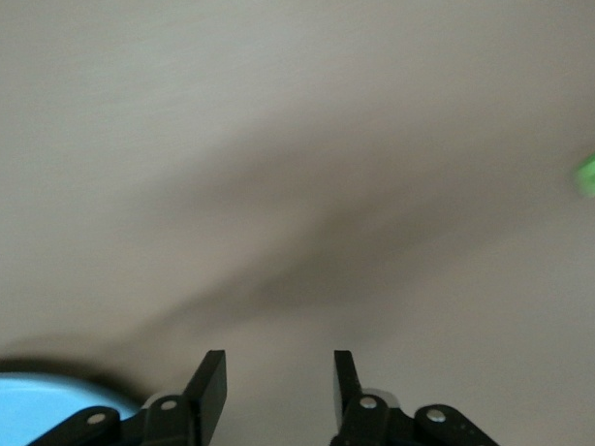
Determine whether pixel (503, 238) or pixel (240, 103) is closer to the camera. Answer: Pixel (240, 103) is in front.
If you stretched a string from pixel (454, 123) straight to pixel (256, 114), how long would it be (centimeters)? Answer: About 11.4 cm.
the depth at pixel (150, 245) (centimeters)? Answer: I'd say 21.7 cm.
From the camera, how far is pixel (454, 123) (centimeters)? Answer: Around 21.6 cm.
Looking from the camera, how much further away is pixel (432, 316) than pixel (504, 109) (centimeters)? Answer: Depth difference is 3.3 cm.
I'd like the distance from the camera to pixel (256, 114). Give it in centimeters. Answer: I'd say 20.4 cm.
